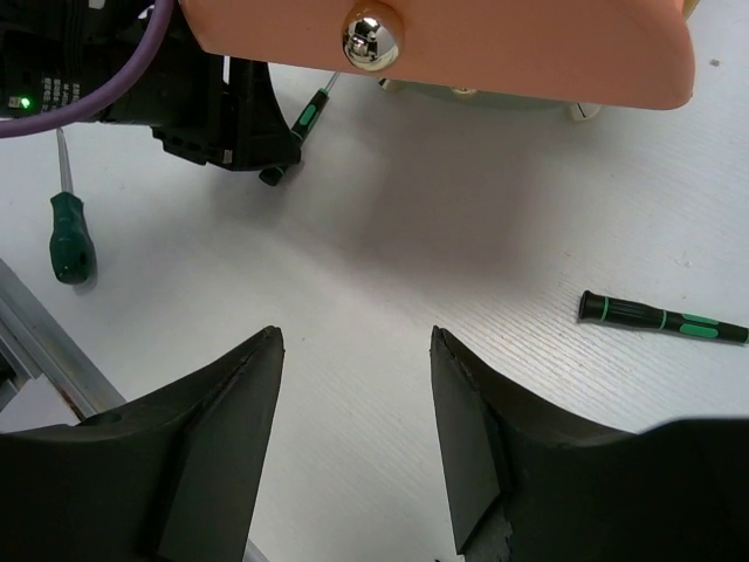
Operator: From the tips of the fingers, how far forward along the approach axis is the brass knob at (369, 38)?
Robot: 84 mm
Operator: Relative to the gripper, how far over to the left or right is the brass knob at (369, 38)?
Robot: 4 mm right
